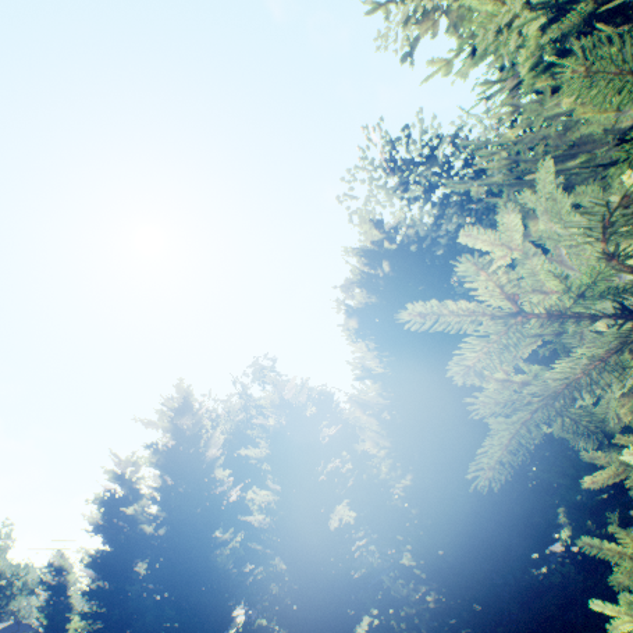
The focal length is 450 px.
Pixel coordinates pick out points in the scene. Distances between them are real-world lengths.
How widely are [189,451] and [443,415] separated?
1048 centimetres

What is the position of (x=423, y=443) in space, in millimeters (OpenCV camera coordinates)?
(2596, 3168, 10946)

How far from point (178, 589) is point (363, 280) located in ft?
41.2

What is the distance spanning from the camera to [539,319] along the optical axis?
2.88 m

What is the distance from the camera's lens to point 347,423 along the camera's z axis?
121 ft

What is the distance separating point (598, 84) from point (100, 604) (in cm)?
2065

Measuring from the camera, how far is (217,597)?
47.8 feet

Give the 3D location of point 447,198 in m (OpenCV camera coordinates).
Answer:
(5.89, -5.26, 21.99)

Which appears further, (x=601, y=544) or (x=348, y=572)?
(x=348, y=572)

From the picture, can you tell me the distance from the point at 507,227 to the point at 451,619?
1092 cm

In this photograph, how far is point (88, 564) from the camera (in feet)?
52.9

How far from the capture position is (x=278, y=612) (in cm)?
1143

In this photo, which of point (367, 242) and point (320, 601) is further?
point (367, 242)

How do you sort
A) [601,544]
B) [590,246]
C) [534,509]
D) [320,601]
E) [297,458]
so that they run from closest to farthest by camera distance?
1. [590,246]
2. [601,544]
3. [534,509]
4. [320,601]
5. [297,458]

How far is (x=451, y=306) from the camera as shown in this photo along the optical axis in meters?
3.22

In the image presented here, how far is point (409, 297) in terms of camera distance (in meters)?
12.9

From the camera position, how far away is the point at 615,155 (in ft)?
7.86

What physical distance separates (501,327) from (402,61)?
10416 mm

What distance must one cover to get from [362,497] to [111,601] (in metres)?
12.4

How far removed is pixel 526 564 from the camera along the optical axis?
424 inches

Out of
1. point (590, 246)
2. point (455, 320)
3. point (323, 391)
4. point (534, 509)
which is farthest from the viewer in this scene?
point (323, 391)

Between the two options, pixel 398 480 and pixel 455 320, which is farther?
pixel 398 480

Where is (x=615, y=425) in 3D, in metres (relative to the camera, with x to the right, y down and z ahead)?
(2.71, 1.02, 4.26)
